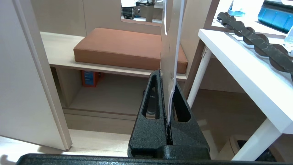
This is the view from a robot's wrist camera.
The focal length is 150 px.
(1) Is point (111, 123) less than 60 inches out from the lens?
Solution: Yes
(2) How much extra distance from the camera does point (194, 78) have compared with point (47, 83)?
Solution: 8.7 inches
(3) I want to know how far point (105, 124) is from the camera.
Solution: 42.9 inches
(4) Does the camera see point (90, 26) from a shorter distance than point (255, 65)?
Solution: No
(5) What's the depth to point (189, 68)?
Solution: 35.2 inches
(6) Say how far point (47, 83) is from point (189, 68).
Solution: 28.8 inches
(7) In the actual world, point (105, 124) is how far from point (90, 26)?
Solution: 31.4 inches
